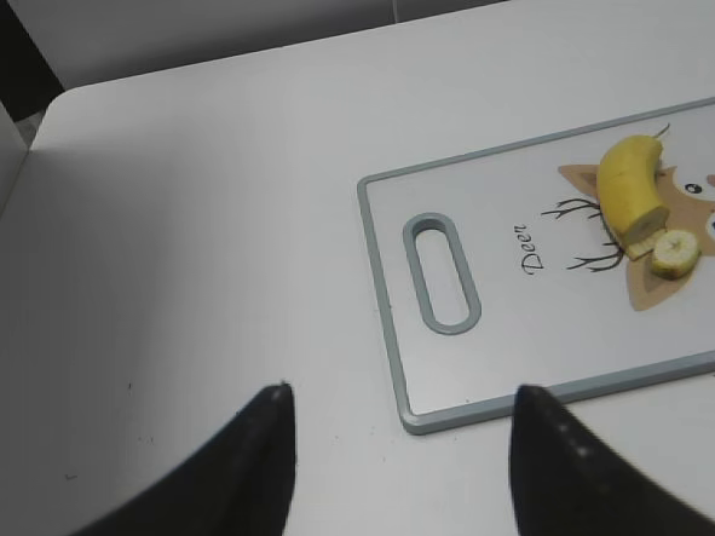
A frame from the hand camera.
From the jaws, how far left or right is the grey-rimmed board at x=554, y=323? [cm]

Right: 9.8cm.

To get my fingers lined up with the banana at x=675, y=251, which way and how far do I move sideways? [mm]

Right: 176mm.

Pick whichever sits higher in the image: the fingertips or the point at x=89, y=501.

The fingertips.

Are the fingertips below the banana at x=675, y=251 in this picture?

Yes.

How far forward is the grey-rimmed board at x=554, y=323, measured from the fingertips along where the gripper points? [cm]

23.4cm.

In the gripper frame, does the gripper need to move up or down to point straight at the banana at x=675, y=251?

Down.

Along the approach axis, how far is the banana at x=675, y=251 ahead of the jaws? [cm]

25.9cm.

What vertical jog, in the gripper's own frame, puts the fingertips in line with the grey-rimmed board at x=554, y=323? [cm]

Down: 8.6cm.

